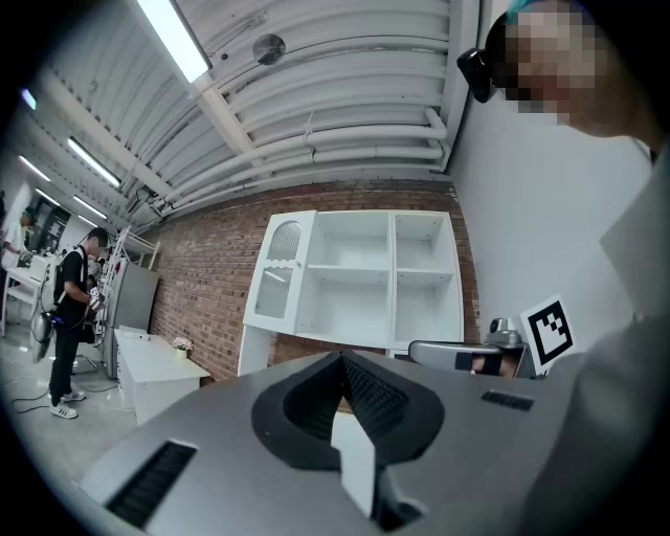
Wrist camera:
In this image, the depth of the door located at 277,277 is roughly 77cm.
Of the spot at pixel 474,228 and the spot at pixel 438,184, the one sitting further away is the spot at pixel 438,184.
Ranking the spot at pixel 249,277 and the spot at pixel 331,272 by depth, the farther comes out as the spot at pixel 249,277.
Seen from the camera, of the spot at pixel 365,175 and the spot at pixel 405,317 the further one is the spot at pixel 365,175.
